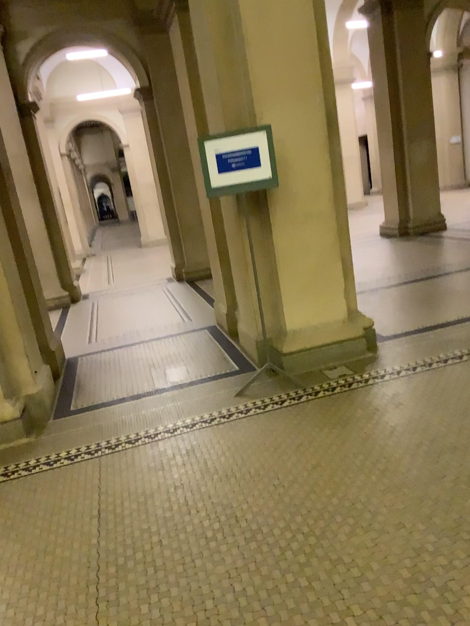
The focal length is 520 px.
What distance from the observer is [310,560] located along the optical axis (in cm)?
203

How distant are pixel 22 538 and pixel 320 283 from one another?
2635 mm

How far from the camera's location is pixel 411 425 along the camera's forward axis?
2887mm

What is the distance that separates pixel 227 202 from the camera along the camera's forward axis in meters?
3.87

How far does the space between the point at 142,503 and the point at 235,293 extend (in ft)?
7.38

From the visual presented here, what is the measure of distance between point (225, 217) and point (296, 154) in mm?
713

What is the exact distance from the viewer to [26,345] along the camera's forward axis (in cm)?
390

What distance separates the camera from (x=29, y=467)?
3.13 metres

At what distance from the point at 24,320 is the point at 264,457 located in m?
2.23

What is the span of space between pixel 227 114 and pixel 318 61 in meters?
0.77

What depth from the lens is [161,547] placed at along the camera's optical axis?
223 centimetres

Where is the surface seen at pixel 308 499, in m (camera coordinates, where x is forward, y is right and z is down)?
(2.40, 0.34, 0.89)

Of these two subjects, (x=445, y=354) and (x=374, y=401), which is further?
(x=445, y=354)

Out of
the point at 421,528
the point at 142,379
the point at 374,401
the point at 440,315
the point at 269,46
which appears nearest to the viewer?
the point at 421,528

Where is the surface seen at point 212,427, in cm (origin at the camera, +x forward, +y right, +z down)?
(328, -13, 77)

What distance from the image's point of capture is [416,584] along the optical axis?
183cm

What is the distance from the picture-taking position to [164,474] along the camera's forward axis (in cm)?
282

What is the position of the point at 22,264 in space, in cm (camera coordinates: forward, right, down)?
(438, -179, -36)

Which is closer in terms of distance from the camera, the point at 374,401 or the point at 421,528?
the point at 421,528

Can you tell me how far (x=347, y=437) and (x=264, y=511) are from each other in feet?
2.45

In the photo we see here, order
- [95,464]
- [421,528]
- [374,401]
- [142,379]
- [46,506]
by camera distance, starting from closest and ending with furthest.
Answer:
1. [421,528]
2. [46,506]
3. [95,464]
4. [374,401]
5. [142,379]

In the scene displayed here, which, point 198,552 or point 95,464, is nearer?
point 198,552

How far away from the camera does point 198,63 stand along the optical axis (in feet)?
13.1
